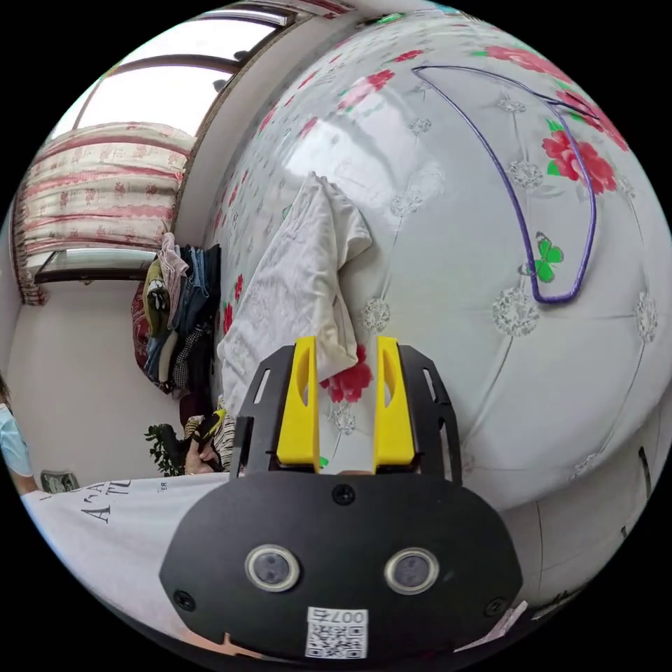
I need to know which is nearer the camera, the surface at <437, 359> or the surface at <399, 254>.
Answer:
Depth-wise, of the surface at <437, 359> and the surface at <399, 254>, the nearer is the surface at <437, 359>.
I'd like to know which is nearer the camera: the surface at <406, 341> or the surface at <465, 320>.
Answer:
Looking at the surface at <406, 341> and the surface at <465, 320>, the camera sits closer to the surface at <465, 320>.
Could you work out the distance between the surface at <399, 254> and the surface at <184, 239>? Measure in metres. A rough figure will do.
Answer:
The direct distance between the surface at <399, 254> and the surface at <184, 239> works out to 2.58 m.
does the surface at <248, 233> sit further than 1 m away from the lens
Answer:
No
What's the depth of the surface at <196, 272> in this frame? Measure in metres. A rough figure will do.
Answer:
Along the camera's viewing axis, the surface at <196, 272> is 0.84 m out.
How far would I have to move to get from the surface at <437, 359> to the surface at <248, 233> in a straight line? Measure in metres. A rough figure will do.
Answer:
The surface at <437, 359> and the surface at <248, 233> are 0.76 m apart.
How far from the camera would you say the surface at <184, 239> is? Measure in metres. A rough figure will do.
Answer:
From where the picture was taken, the surface at <184, 239> is about 1.66 m away.
